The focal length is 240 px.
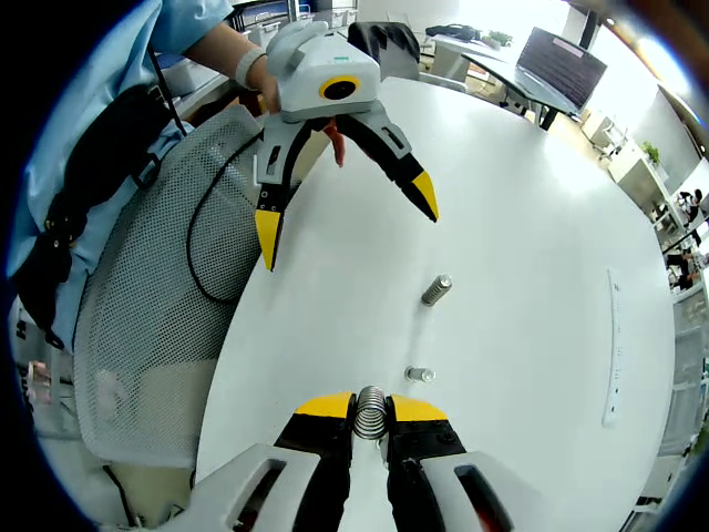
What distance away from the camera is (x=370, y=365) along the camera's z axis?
0.22 meters

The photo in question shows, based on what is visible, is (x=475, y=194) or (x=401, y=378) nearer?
(x=401, y=378)

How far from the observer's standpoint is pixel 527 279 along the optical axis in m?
0.26

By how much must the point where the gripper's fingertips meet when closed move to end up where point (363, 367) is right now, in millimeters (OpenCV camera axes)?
(-5, 23, 97)

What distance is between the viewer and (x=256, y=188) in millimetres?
281

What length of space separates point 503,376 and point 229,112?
0.44 m

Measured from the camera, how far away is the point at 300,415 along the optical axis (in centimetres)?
7.5

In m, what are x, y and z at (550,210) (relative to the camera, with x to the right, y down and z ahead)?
(0.327, -0.127, 0.307)

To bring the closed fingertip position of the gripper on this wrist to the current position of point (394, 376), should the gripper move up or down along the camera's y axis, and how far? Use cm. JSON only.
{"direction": "down", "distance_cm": 3.2}

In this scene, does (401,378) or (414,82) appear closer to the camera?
(401,378)

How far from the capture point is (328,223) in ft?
0.92

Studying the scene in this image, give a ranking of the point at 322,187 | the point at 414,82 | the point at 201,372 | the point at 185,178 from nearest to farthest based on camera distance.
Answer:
the point at 185,178 < the point at 201,372 < the point at 322,187 < the point at 414,82

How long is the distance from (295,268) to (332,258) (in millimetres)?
45

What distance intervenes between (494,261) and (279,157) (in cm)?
26.6

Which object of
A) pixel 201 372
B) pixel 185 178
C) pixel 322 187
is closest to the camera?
pixel 185 178

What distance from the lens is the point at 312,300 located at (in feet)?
0.81

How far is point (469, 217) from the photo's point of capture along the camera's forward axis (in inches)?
11.38

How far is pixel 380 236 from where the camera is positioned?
10.81 inches

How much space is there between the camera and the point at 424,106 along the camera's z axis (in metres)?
0.40

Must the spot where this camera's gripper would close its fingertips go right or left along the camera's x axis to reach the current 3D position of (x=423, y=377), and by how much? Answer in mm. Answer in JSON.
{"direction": "right", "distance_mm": 41}

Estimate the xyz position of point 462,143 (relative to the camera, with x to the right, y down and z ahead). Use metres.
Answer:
(0.180, -0.257, 0.354)

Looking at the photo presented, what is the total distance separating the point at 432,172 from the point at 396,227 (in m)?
0.12

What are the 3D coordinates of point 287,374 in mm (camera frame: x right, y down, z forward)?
(-79, 94, 217)

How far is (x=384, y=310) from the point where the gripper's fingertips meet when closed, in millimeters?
123

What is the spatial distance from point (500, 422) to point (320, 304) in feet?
0.80

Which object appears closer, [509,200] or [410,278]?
[410,278]

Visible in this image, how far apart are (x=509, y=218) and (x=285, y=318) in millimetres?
330
